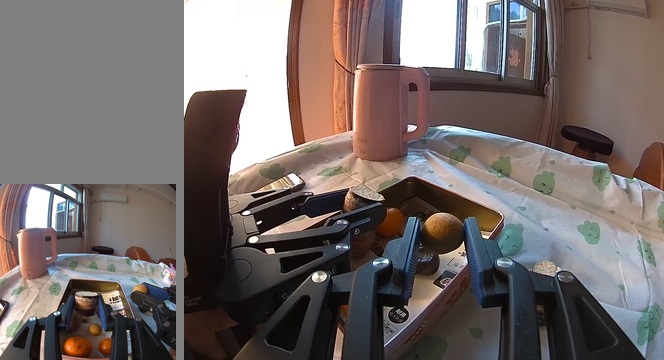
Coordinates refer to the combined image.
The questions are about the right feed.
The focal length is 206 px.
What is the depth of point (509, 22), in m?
1.477
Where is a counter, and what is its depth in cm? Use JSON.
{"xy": [554, 200], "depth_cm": 31.7}
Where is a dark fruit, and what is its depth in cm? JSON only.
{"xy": [428, 262], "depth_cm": 18.7}
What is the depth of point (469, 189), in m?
0.342
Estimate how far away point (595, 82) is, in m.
1.664
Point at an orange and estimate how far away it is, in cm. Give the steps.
Location: (391, 222)
Endpoints: (386, 237), (400, 209)
Apparent span = sqrt((400 - 386)^2 + (237 - 209)^2) = 31 px
Physical span ≈ 3.8 cm
Distance from the camera = focal length * physical span / apparent span = 206 * 3.8 / 31 = 25.3 cm
